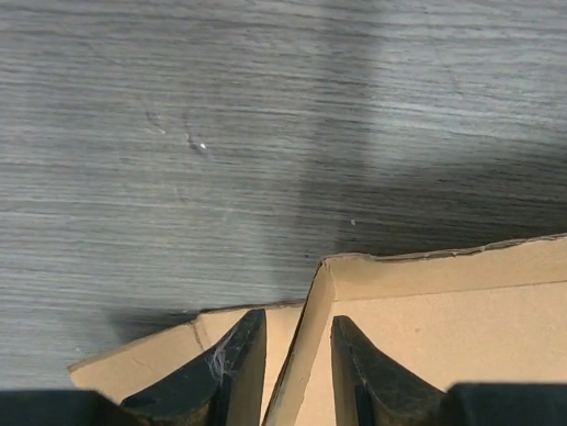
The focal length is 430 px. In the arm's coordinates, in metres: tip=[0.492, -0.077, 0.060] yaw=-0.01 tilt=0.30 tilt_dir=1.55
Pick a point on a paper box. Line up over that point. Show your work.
Paper box: pixel (552, 307)
Going straight down, the gripper lands at: (294, 251)
Error right in the picture ≈ 0.119 m
Error up in the picture ≈ -0.028 m
Picture right, in the arm's axes = (cos(yaw), sin(yaw)) = (cos(-0.01), sin(-0.01)) = (1.000, -0.010)
Picture up, in the arm's axes = (-sin(yaw), cos(yaw)) = (0.010, 1.000)
Move = error right × picture right + error up × picture up = 0.119 × (1.000, -0.010) + (-0.028) × (0.010, 1.000) = (0.119, -0.029) m
Target = tip + move = (0.492, -0.077) + (0.119, -0.029) = (0.611, -0.106) m
Distance to move = √(0.119² + (-0.029)²) = 0.122 m
Lined up before moving (within 0.02 m)? 0.122 ≥ 0.02, so no
